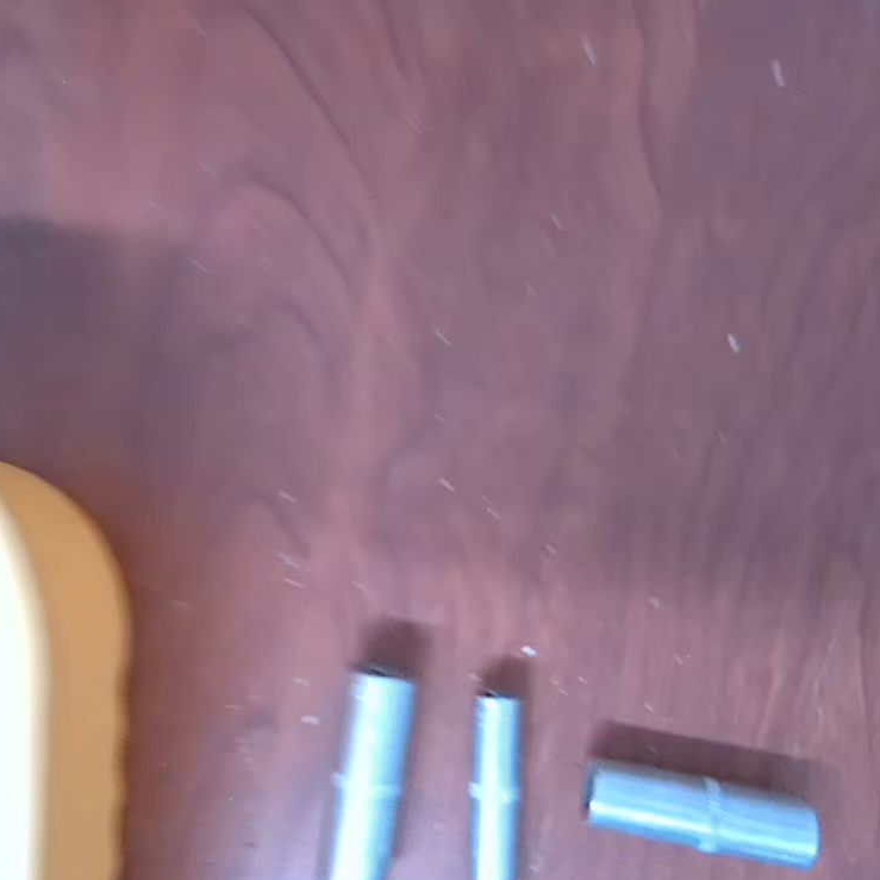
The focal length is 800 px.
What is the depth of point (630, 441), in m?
0.188
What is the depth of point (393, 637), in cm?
19.4
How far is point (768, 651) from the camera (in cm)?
18.4
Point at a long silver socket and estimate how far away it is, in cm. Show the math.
Position in the image: (699, 812)
Edges: (587, 788), (818, 841)
Size in pixels = √((818 − 587)² + (841 − 788)²) = 237 px
Actual size ≈ 4.9 cm
Depth = focal length × actual size ÷ size in pixels = 800 × 4.9 ÷ 237 = 16.5 cm
